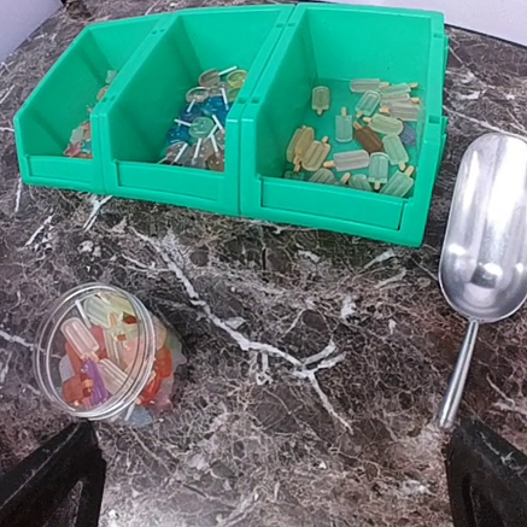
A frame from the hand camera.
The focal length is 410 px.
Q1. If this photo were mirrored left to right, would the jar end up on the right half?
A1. yes

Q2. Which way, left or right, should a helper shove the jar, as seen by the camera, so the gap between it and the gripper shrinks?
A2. right

